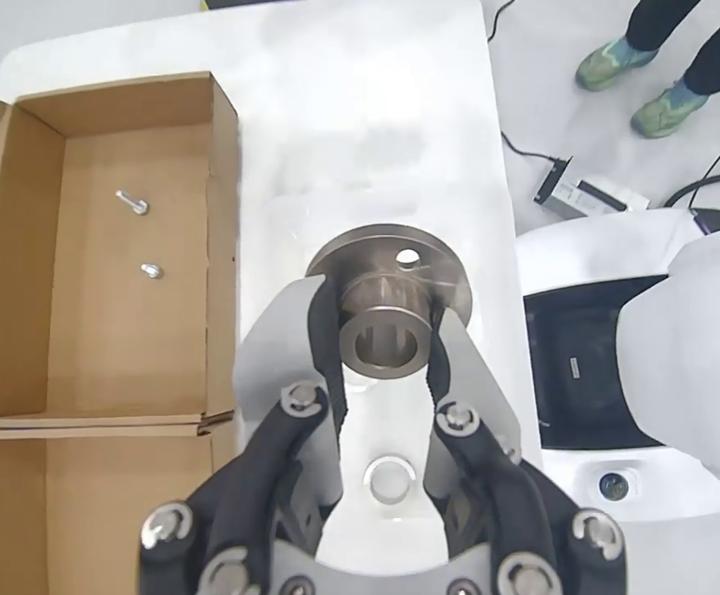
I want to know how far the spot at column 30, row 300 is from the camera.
40.1cm
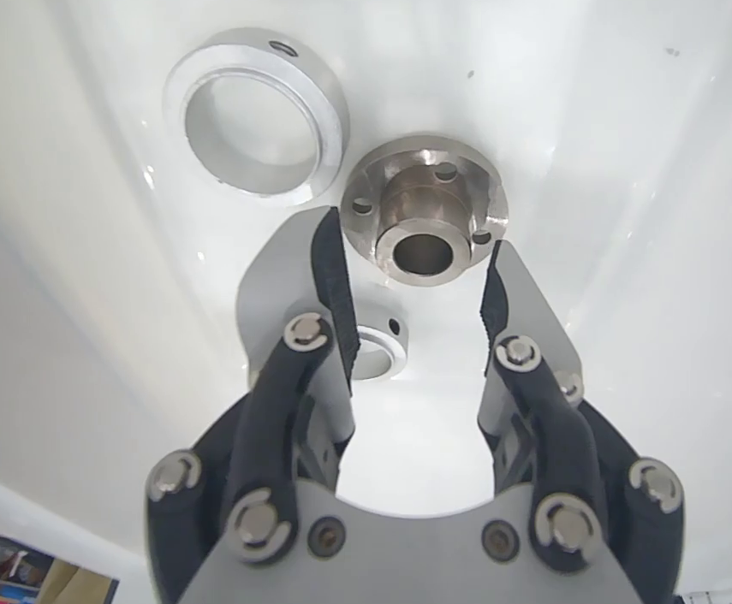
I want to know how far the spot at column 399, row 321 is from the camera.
18.9cm
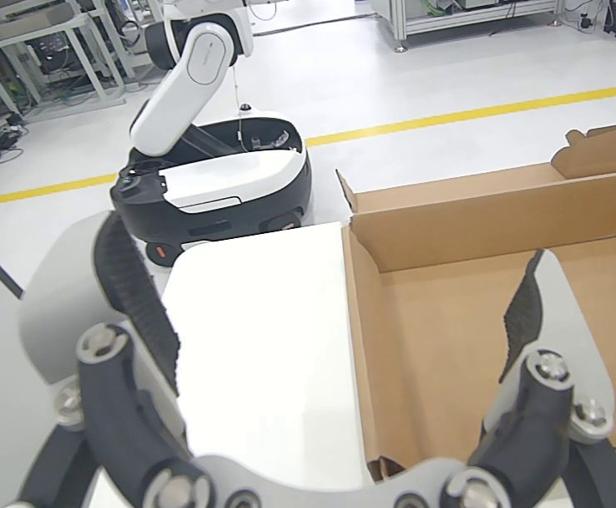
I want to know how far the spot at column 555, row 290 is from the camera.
10.3cm
